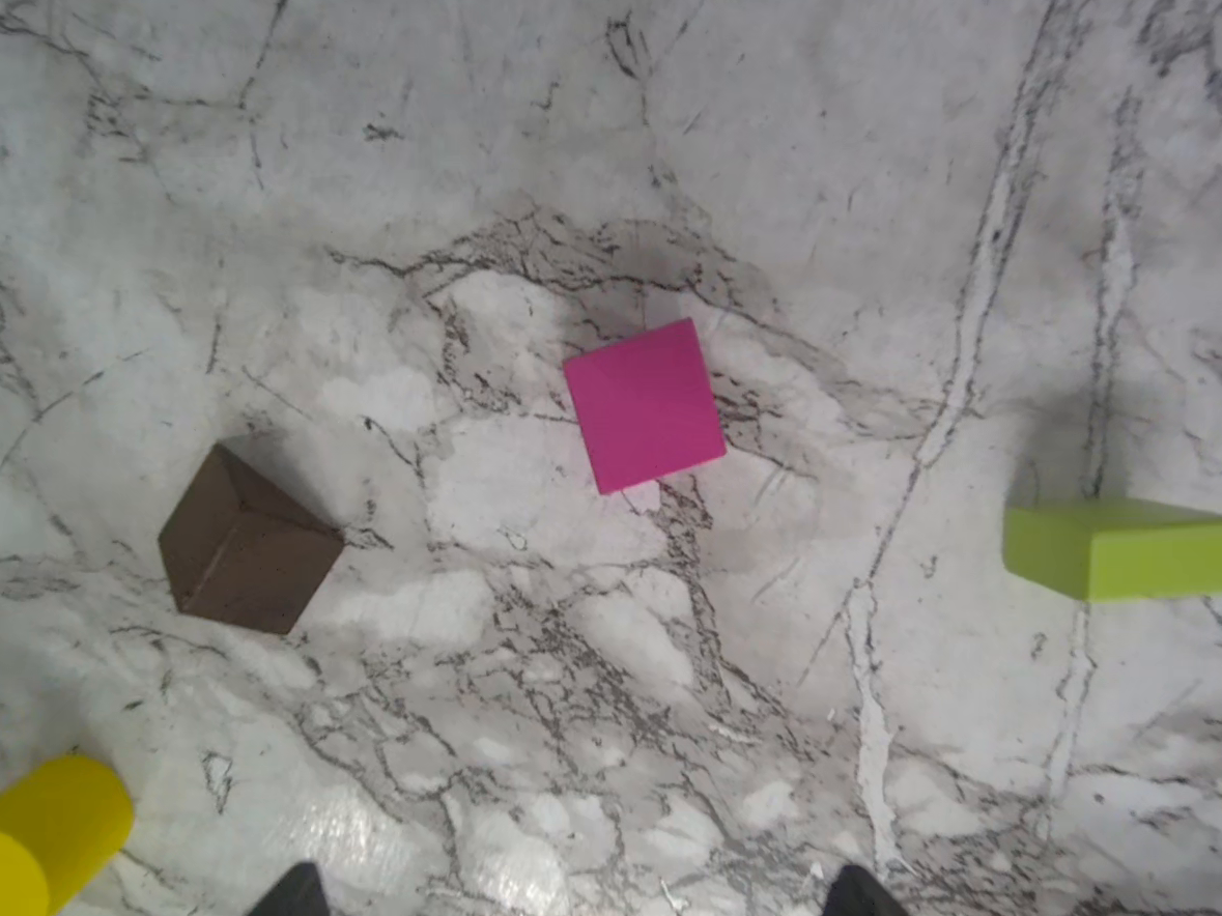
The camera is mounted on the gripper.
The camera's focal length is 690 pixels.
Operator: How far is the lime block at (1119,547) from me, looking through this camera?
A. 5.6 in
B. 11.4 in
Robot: A. 5.6 in
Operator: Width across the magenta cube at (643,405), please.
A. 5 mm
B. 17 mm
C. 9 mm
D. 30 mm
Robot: D. 30 mm
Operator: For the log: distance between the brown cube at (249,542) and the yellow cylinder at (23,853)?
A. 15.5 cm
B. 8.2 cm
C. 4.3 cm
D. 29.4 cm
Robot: B. 8.2 cm
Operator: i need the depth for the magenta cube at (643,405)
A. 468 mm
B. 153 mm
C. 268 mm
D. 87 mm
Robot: B. 153 mm
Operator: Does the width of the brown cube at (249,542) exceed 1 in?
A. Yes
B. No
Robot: A. Yes
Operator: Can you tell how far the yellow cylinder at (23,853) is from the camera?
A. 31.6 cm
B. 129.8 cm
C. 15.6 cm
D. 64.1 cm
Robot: C. 15.6 cm
